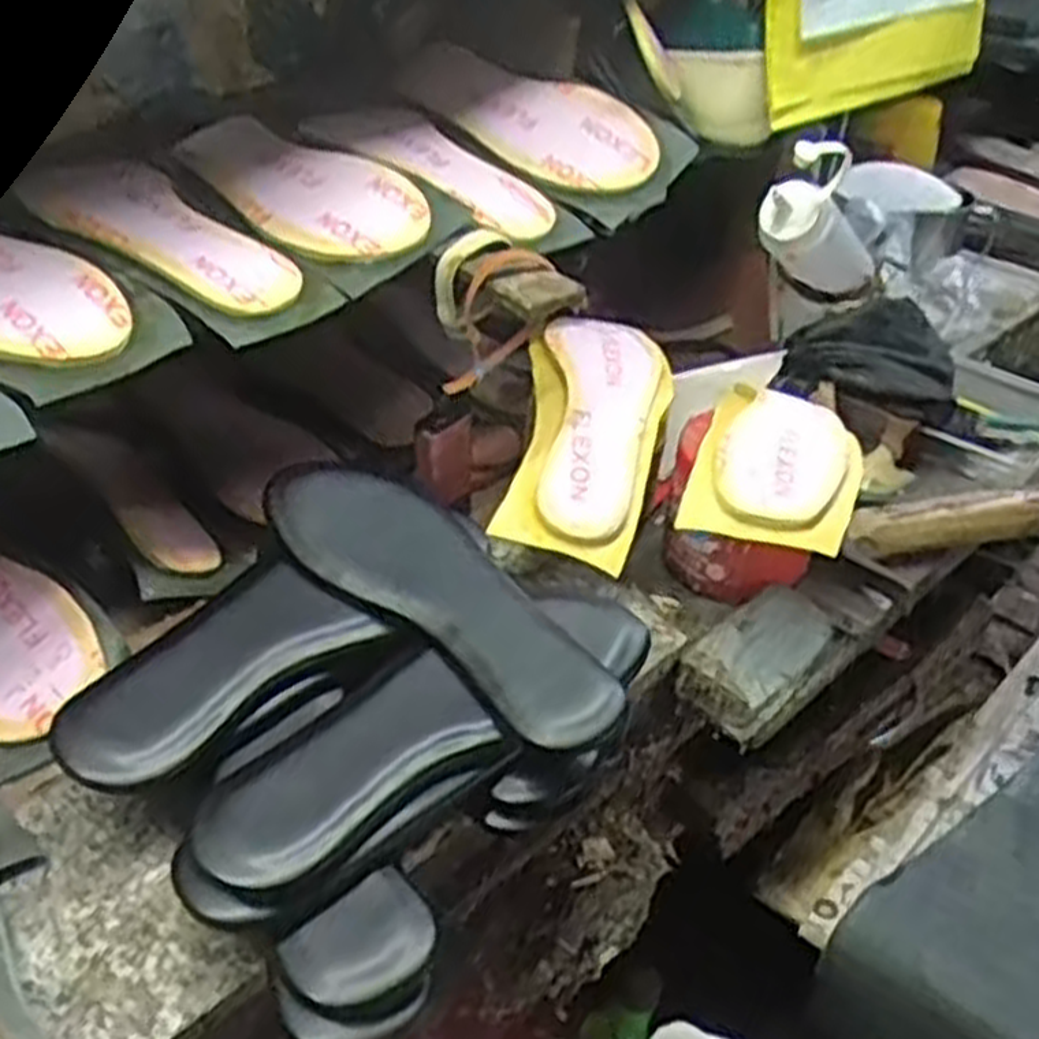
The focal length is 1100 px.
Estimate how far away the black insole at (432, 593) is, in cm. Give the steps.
Endpoints: (287, 471), (613, 726)
Actual size ≈ 22.3 cm
Size in pixels = √((613 − 287)² + (726 − 471)²) = 414 px
Distance = focal length × actual size ÷ size in pixels = 1100 × 22.3 ÷ 414 = 59.3 cm
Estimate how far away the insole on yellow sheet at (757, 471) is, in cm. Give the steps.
Endpoints: (697, 450), (858, 496)
Actual size ≈ 10.4 cm
Size in pixels = √((858 − 697)² + (496 − 450)²) = 167 px
Distance = focal length × actual size ÷ size in pixels = 1100 × 10.4 ÷ 167 = 68.5 cm
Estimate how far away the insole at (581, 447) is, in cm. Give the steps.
Endpoints: (614, 322), (551, 552)
Actual size ≈ 15.4 cm
Size in pixels = √((614 − 551)² + (552 − 322)²) = 238 px
Distance = focal length × actual size ÷ size in pixels = 1100 × 15.4 ÷ 238 = 71.2 cm
